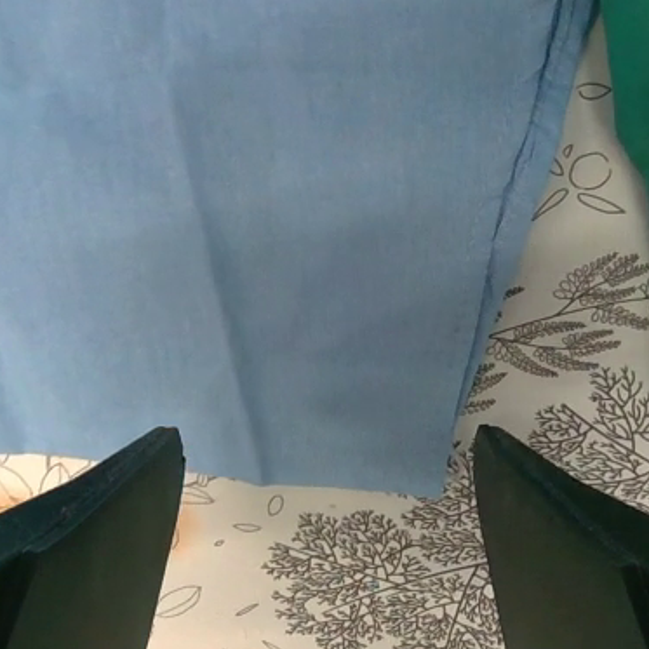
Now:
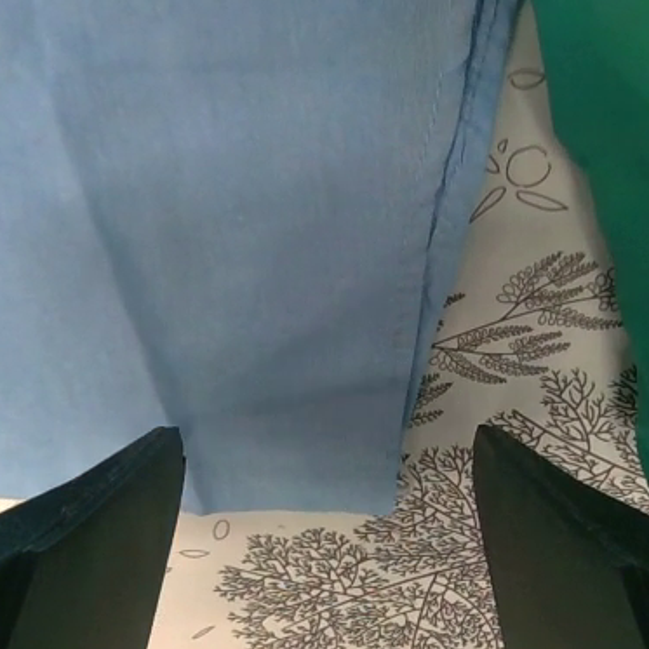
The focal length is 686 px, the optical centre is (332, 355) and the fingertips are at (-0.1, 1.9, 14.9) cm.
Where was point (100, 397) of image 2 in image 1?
[179, 363]
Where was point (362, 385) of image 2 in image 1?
[421, 369]
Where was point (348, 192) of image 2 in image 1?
[425, 185]
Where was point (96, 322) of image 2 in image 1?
[185, 292]
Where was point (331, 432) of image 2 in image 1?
[389, 413]
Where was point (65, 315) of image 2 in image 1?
[158, 284]
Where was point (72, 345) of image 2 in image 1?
[160, 312]
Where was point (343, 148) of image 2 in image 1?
[423, 145]
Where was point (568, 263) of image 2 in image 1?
[622, 264]
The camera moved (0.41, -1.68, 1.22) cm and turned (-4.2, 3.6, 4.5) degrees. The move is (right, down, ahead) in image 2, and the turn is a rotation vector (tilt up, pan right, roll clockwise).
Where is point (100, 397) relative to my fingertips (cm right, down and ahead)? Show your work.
Match in image 1: (179, 363)
Lens distortion: small
With the camera's turn undone = (179, 363) rotated by (4.2, -3.6, -4.5) degrees = (132, 326)
Parallax in y = 326 − 397 = -71 px
Pixels from centre = 326 − 355 = -29 px
Depth = (focal length × move down − pixels from centre × move ahead) / parallax = (686 × (-1.68) − (-29) × 1.22) / (-71) = (-1152.48 − (-35.38)) / (-71) = -1117.1 / (-71) = 15.7 cm
Right of the camera = (x − centre x) × depth / focal length = (100 − 332) × 15.7 / 686 = -5.3 cm
Down from the camera = (y − centre y) × depth / focal length = (397 − 355) × 15.7 / 686 = 1.0 cm
Offset = (right, down, depth) − fingertips = (-5.3, 1.0, 15.7) − (-0.1, 1.9, 14.9) = (-5.2, -0.9, 0.8) cm
Between the fingers? no
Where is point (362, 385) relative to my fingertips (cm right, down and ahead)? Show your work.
Match in image 1: (421, 369)
Lens distortion: small
With the camera's turn undone = (421, 369) rotated by (4.2, -3.6, -4.5) degrees = (376, 313)
Parallax in y = 313 − 385 = -72 px
Pixels from centre = 313 − 355 = -42 px
Depth = (focal length × move down − pixels from centre × move ahead) / parallax = (686 × (-1.68) − (-42) × 1.22) / (-72) = (-1152.48 − (-51.24)) / (-72) = -1101.24 / (-72) = 15.3 cm
Right of the camera = (x − centre x) × depth / focal length = (362 − 332) × 15.3 / 686 = 0.7 cm
Down from the camera = (y − centre y) × depth / focal length = (385 − 355) × 15.3 / 686 = 0.7 cm
Offset = (right, down, depth) − fingertips = (0.7, 0.7, 15.3) − (-0.1, 1.9, 14.9) = (0.8, -1.2, 0.4) cm
Between the fingers? maybe
